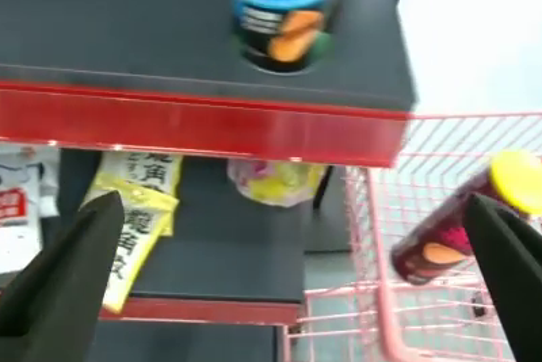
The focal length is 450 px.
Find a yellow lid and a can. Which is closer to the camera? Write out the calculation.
Yellow lid: at (525, 181), depth ~ 40.9 cm
Can: at (283, 6), depth ~ 23.8 cm
Compare the depths: 23.8 < 40.9
Closer to the camera: can
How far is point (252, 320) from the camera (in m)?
0.669
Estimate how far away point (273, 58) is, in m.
0.270
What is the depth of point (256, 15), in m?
0.250
